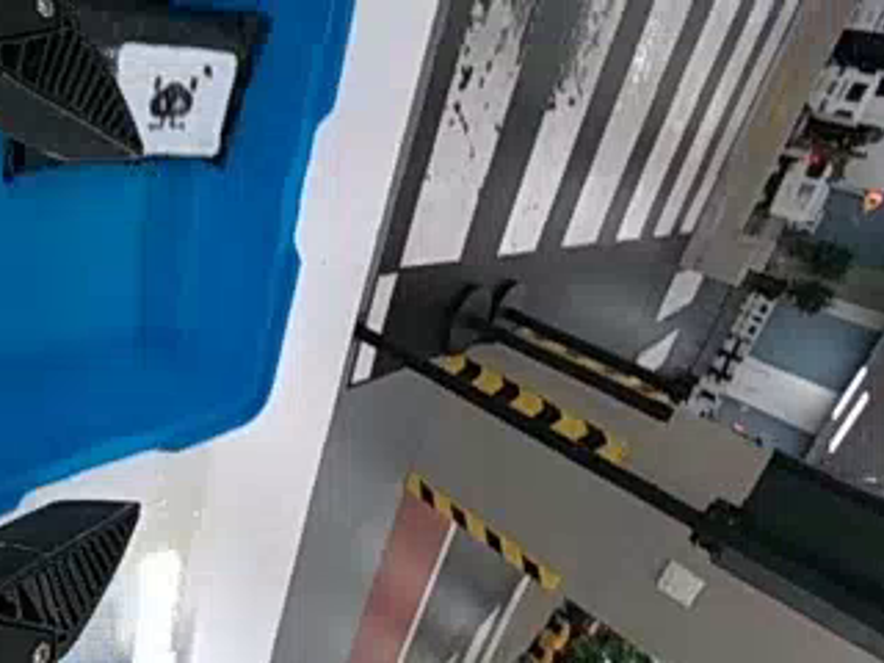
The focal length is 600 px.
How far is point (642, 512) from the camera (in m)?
2.204
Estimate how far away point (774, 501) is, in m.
1.344
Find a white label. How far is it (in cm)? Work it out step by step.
Pixel: (175, 78)
Opposite edges: (171, 153), (178, 48)
Span in pixels = √((178 − 171)² + (153 − 48)²) = 105 px
Physical span ≈ 5.3 cm
Depth = focal length × physical span / span in pixels = 600 × 5.3 / 105 = 30.3 cm
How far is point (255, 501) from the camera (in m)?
0.585
